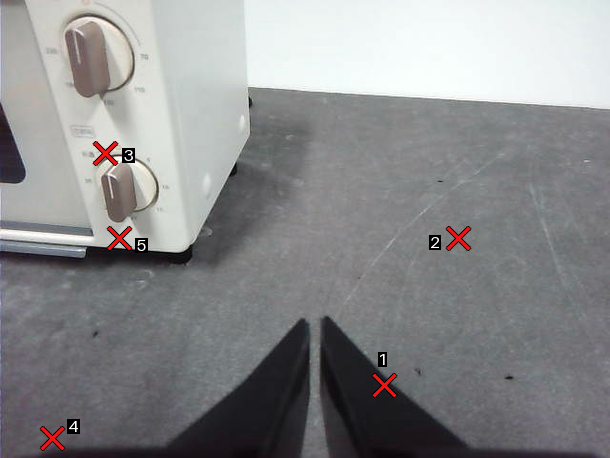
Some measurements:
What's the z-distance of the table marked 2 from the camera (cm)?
Approx. 36.3 cm
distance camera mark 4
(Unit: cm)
Approx. 20.7 cm
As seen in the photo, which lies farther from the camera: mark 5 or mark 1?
Mark 5
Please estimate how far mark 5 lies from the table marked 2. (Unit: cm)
Approx. 26.3 cm
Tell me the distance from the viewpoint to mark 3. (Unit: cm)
Approx. 24.9 cm
